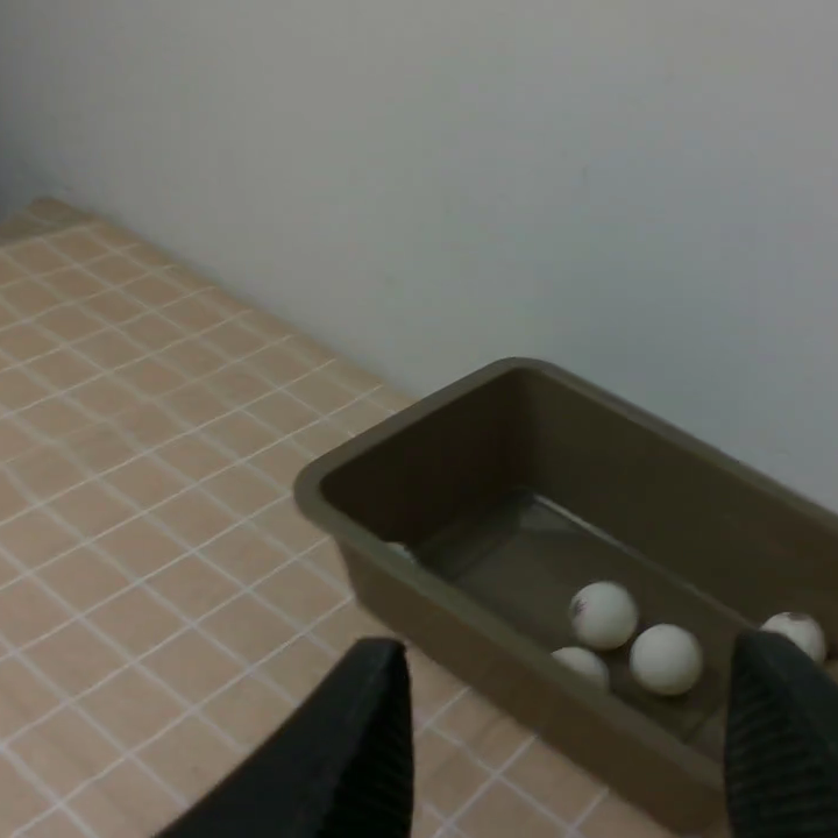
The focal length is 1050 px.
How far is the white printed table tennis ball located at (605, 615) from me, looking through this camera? Its depth is about 61.2cm.
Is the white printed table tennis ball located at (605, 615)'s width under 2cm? no
